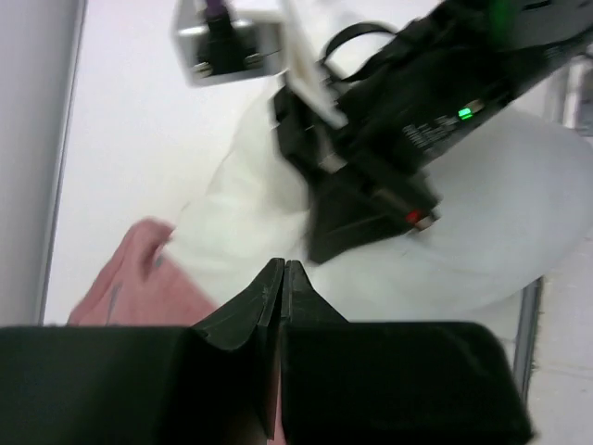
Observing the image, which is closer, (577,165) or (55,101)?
(577,165)

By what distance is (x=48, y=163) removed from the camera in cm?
61.2

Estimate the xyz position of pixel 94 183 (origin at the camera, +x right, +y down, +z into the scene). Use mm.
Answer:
(-306, -74, 582)

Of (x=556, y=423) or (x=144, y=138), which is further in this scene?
(x=144, y=138)

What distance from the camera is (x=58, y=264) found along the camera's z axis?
0.604 m

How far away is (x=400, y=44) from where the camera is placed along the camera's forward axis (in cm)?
16.1

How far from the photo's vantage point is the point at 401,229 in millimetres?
216

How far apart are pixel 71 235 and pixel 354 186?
1.841 ft

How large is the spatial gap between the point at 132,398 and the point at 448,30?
0.553 feet

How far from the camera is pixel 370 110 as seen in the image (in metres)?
0.164

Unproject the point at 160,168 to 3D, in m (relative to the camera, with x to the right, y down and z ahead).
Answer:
(-0.188, -0.091, 0.544)

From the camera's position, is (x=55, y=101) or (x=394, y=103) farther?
(x=55, y=101)

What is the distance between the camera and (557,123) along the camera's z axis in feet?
1.323

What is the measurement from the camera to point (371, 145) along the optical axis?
16.7 centimetres

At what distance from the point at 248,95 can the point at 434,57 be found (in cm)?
39.1

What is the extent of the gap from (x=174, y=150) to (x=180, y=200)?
7.5 centimetres

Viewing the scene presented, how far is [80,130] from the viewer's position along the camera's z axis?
0.595 metres

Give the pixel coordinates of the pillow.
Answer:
(519, 213)
